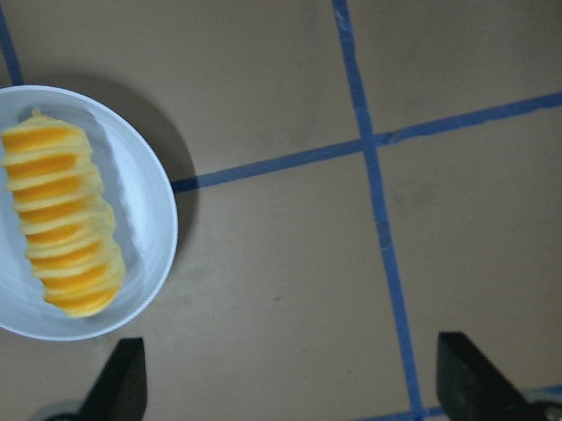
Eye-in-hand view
up or down, gripper frame, gripper line to the bread at (56, 183), how far
(A) 3 cm up
(B) 3 cm down
Answer: A
Tell me the along-axis distance from the gripper's tips to the bread at (56, 183).
(A) 37 cm
(B) 18 cm
(C) 159 cm
(D) 76 cm
Answer: B
left or right for the bread at (56, 183)
(A) left
(B) right
Answer: A
